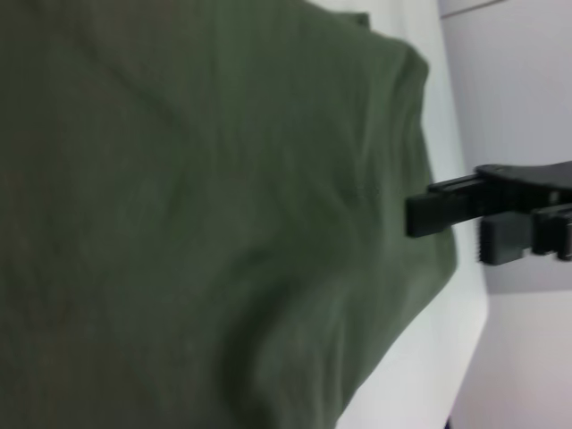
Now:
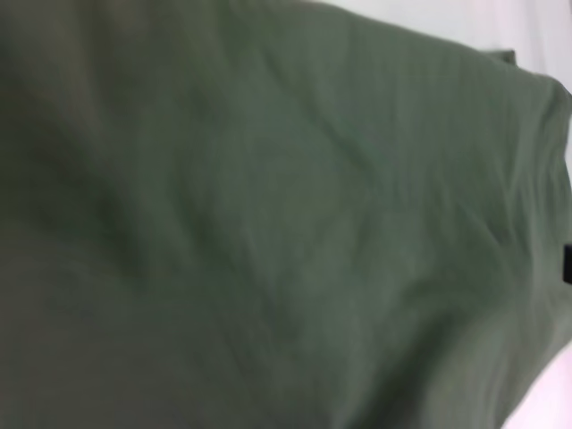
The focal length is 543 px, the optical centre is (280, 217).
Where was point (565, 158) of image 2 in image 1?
[421, 124]
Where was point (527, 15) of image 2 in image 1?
out of view
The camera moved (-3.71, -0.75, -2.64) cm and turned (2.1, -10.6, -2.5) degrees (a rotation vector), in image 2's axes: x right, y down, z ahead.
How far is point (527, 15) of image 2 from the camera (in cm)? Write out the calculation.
Match in image 1: out of view, so can't triangulate
Depth by eye ≈ 47.7 cm
